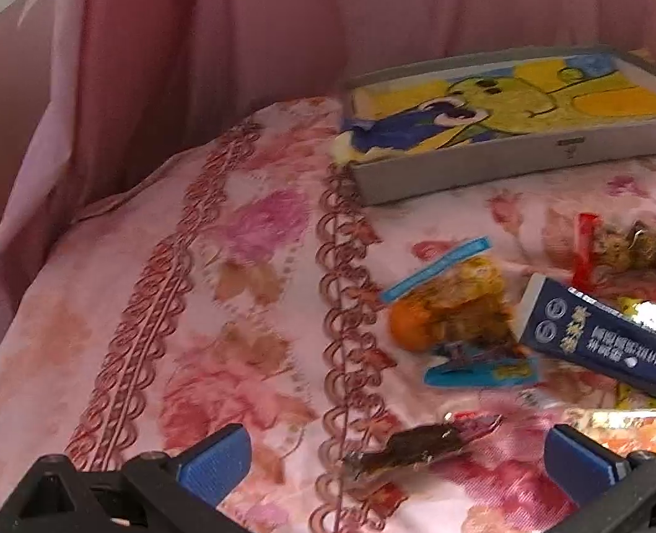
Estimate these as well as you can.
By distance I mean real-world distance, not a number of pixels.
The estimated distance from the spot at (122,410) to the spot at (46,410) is 0.082 meters.
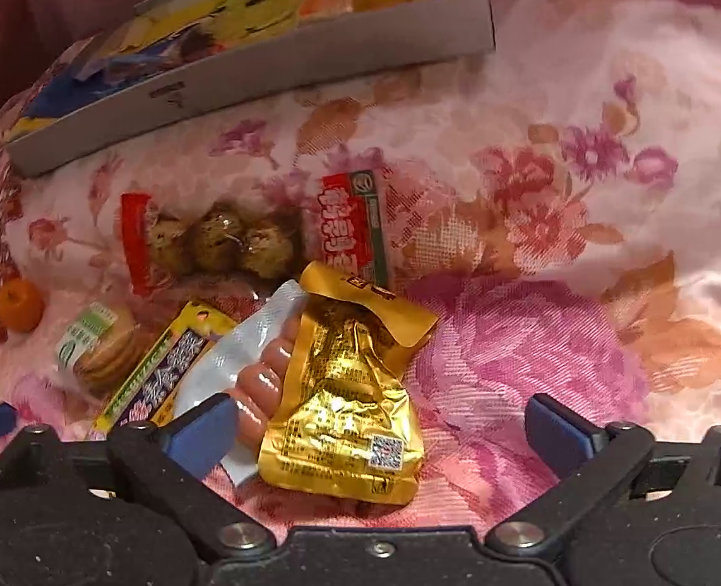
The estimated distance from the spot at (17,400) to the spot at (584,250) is 0.336 meters.
